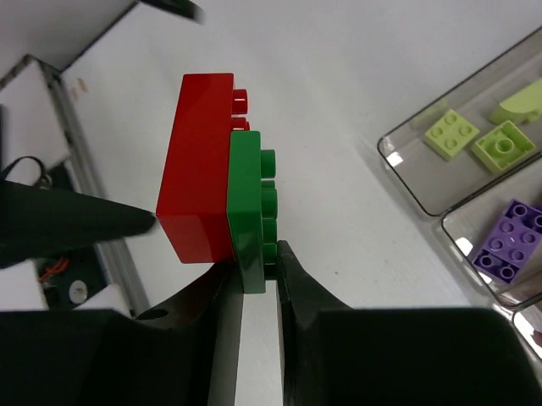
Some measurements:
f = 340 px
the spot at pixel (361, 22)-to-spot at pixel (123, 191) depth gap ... 83 millimeters.
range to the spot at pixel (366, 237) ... 325 millimeters.
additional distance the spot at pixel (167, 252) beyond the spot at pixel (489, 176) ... 109 millimeters.
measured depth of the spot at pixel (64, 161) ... 480 millimeters.
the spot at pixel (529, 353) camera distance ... 266 millimeters.
